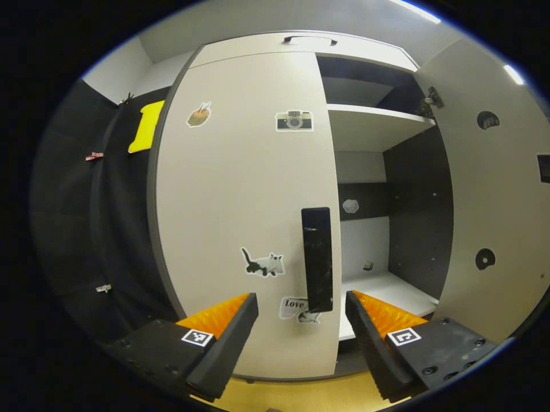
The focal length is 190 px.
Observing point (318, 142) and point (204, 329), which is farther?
point (318, 142)

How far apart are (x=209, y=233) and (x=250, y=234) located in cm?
5.5

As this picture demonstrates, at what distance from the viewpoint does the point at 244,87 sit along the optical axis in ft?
0.75

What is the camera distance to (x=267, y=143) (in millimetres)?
224

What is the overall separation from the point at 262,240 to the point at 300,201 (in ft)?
0.24

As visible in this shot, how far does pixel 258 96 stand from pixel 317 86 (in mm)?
92

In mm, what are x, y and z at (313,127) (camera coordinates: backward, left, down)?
(-219, -48, -118)

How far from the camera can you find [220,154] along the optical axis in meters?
0.23

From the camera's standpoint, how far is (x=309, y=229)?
18.3cm

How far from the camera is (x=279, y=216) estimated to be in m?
0.22

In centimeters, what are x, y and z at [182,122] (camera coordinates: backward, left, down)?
(-23.3, 14.9, -14.5)

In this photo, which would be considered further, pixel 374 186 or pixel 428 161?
pixel 374 186

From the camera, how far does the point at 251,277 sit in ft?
0.74

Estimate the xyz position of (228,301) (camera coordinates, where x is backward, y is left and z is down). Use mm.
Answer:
(-124, 39, 85)

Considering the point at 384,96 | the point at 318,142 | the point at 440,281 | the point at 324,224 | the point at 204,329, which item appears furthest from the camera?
the point at 384,96

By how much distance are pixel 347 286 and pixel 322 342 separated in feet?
0.87

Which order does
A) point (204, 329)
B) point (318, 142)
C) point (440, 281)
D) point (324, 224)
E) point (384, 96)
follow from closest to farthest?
point (204, 329) → point (324, 224) → point (318, 142) → point (440, 281) → point (384, 96)

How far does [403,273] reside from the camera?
40.3 centimetres

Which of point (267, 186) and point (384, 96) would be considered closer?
point (267, 186)

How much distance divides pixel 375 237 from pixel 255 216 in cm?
43.5

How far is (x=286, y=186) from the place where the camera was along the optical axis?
22.1cm

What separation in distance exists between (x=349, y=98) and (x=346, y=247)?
0.50 meters

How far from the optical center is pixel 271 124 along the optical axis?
0.22 meters
